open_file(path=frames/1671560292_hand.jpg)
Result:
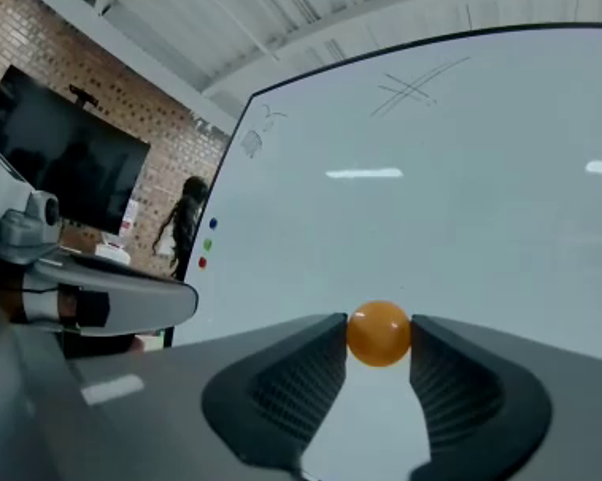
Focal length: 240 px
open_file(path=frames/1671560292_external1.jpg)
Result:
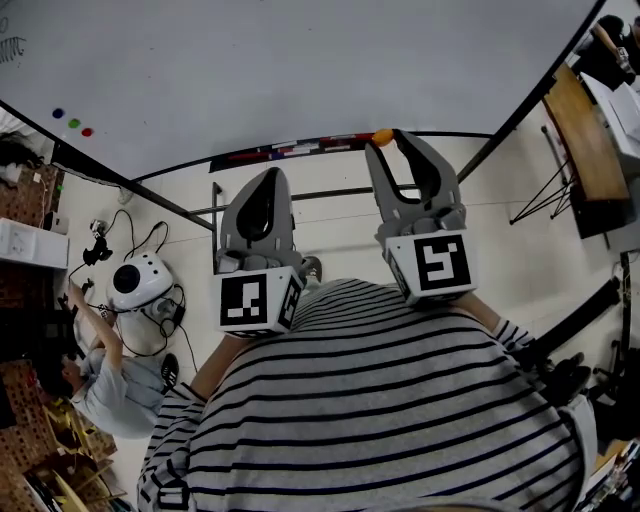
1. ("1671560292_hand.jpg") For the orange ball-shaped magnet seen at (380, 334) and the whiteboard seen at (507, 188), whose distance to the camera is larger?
Of the two, the orange ball-shaped magnet seen at (380, 334) and the whiteboard seen at (507, 188), the farther is the whiteboard.
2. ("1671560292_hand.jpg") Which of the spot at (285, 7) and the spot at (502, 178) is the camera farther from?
Of the spot at (285, 7) and the spot at (502, 178), the more distant from the viewpoint is the spot at (285, 7).
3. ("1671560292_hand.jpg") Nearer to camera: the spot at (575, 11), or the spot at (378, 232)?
Comparing the spot at (575, 11) with the spot at (378, 232), the nearer to the camera is the spot at (378, 232).
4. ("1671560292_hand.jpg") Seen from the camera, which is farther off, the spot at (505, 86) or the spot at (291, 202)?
Between the spot at (505, 86) and the spot at (291, 202), the more distant from the lens is the spot at (291, 202).
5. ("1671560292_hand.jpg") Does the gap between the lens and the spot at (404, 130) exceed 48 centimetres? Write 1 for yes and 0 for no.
0
